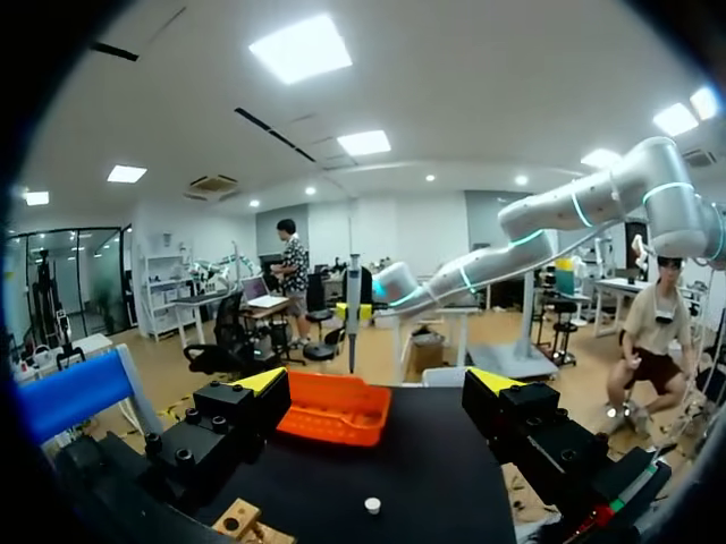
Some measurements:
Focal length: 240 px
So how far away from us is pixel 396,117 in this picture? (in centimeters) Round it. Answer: 216cm
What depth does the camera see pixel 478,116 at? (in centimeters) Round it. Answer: 199cm
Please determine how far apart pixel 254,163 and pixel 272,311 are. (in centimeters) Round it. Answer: 242cm
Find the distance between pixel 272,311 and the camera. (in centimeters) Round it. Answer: 191cm
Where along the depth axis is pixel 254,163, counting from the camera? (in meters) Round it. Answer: 2.92m
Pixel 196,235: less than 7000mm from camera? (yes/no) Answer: Yes
